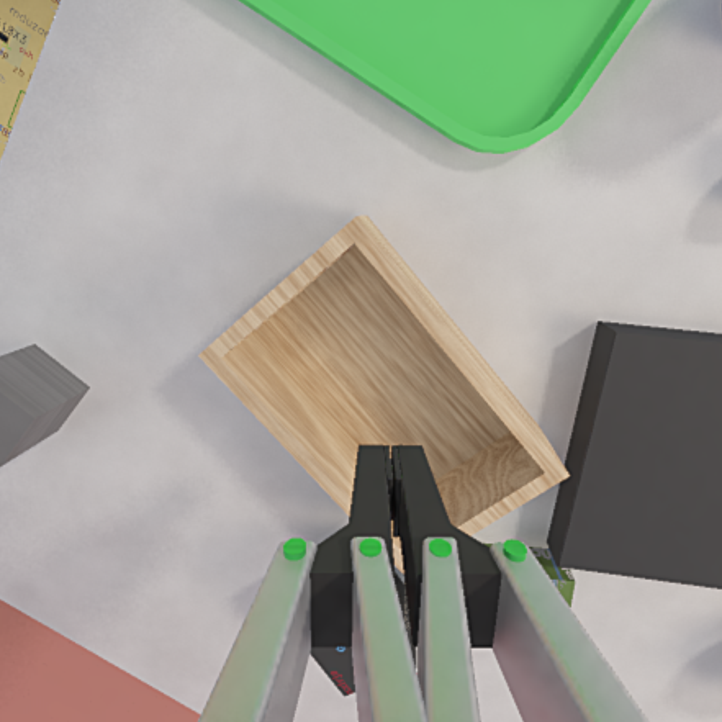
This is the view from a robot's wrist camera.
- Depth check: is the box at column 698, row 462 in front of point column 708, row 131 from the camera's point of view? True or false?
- false
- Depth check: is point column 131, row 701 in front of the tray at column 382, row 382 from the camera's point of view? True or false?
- false
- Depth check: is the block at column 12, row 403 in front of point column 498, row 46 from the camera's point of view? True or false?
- false
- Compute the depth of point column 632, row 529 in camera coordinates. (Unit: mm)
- around 241 millimetres
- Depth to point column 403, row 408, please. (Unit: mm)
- around 250 millimetres
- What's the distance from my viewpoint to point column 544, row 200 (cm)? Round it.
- around 21 centimetres
